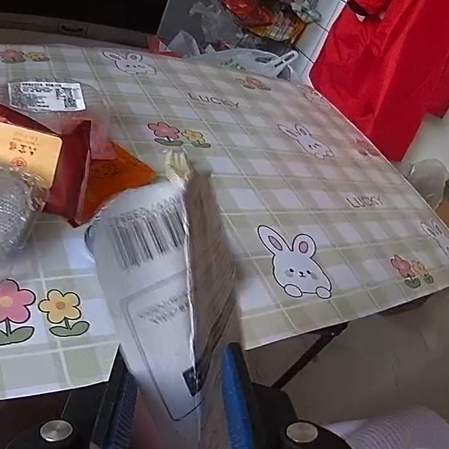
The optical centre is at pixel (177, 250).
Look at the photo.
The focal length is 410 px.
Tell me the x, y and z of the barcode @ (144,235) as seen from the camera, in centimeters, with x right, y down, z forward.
(-0.8, -0.3, 10.6)

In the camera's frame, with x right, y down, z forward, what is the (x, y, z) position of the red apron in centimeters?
(50.8, -43.7, 77.8)

